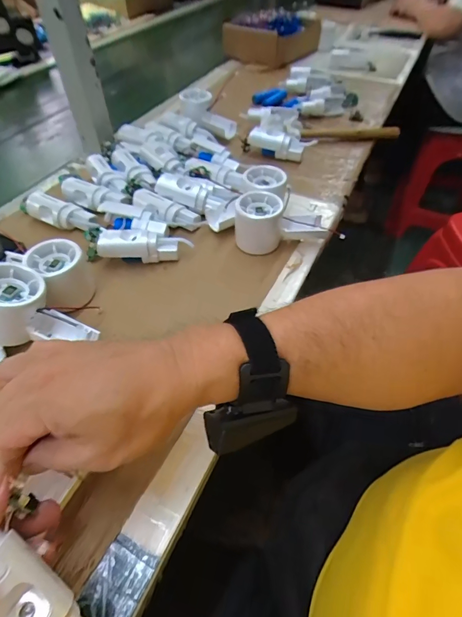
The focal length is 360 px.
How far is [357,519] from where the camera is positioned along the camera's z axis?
0.34 m

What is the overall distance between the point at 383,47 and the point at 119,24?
2.743 ft

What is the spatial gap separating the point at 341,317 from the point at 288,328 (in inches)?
1.54

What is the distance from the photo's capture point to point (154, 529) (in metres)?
0.27

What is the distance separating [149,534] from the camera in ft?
0.88

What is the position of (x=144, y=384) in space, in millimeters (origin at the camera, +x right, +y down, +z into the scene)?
(-51, 44, 214)

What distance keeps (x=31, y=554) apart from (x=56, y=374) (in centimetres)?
10.4

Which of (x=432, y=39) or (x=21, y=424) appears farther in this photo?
(x=432, y=39)

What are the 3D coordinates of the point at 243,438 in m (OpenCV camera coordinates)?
(0.010, 0.097, 0.271)

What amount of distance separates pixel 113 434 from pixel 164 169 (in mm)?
431

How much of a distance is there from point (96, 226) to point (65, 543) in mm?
349

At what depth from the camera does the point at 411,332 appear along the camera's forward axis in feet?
0.81

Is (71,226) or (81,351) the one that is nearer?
(81,351)

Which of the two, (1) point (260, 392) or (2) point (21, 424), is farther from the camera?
(1) point (260, 392)

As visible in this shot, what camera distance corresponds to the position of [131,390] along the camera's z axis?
0.684 ft

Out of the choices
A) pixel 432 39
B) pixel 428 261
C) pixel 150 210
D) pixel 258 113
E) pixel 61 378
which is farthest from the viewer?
pixel 432 39

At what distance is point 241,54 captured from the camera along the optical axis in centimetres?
100.4

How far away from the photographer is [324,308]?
0.845 ft

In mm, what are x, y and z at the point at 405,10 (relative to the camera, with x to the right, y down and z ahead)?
(481, -818, 1003)

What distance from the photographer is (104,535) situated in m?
0.27

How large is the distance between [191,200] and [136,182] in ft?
0.31

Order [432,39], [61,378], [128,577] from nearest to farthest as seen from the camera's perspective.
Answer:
[61,378], [128,577], [432,39]

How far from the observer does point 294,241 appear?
0.47 metres
